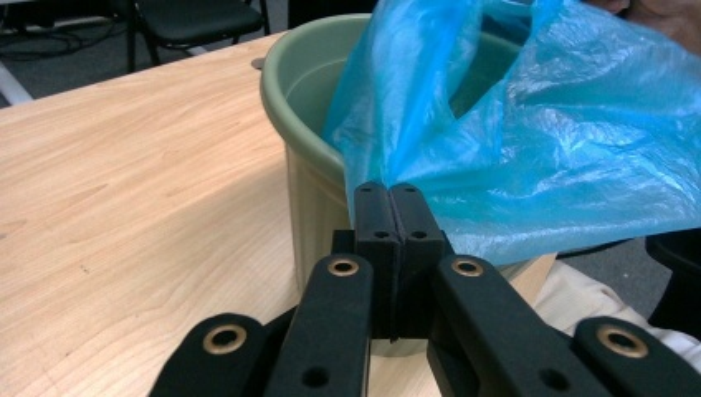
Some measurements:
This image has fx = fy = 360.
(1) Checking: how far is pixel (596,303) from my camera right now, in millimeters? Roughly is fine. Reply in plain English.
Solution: Measured from the camera, pixel (596,303) is 354 millimetres away.
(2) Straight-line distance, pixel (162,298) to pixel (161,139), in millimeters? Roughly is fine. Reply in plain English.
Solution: Pixel (161,139) lies at a distance from pixel (162,298) of about 220 millimetres.
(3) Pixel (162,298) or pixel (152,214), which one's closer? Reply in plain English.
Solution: Of pixel (152,214) and pixel (162,298), the camera is closer to pixel (162,298).
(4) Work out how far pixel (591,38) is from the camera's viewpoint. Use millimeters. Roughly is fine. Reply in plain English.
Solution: The camera is separated from pixel (591,38) by 188 millimetres.
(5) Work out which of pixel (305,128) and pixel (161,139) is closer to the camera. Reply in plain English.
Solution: Looking at pixel (305,128) and pixel (161,139), what sits nearer the lens is pixel (305,128).
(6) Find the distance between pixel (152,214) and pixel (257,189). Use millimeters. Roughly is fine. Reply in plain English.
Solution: The actual distance between pixel (152,214) and pixel (257,189) is close to 106 millimetres.
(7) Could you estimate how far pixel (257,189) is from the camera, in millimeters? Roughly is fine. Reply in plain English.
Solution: Pixel (257,189) has a depth from the camera of 402 millimetres.
